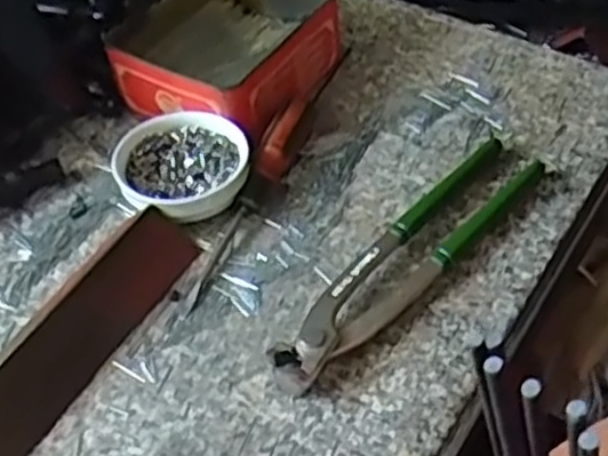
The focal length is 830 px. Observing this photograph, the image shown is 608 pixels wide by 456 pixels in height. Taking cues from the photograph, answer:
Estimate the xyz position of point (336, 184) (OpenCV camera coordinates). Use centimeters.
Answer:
(2.0, -2.5, 48.4)

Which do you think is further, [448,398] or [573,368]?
[573,368]

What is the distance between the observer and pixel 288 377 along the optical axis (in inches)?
15.11

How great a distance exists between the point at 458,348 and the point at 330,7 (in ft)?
0.81

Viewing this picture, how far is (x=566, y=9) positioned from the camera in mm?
579

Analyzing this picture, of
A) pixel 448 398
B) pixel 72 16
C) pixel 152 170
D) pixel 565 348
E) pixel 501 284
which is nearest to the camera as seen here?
pixel 448 398

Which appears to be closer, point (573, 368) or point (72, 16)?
point (72, 16)

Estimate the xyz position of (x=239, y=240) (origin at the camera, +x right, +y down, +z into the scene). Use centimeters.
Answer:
(-3.4, 0.7, 46.2)

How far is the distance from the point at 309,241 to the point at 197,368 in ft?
0.31

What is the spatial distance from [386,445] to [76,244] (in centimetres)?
21.0

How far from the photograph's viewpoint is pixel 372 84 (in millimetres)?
550

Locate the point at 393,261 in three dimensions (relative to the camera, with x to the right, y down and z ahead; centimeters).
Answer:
(4.9, 1.8, 44.2)

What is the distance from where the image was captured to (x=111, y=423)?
0.39 m

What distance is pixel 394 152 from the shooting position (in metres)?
0.50

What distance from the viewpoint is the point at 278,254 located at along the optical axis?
17.81 inches

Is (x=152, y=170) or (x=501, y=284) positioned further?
(x=152, y=170)

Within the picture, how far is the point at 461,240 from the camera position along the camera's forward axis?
17.50 inches

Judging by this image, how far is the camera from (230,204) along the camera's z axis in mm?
468

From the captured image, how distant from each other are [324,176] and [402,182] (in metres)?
0.05

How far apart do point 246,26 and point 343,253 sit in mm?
231

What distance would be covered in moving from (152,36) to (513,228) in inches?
10.44

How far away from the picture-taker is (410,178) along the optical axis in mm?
485

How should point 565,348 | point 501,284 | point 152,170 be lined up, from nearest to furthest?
1. point 501,284
2. point 152,170
3. point 565,348
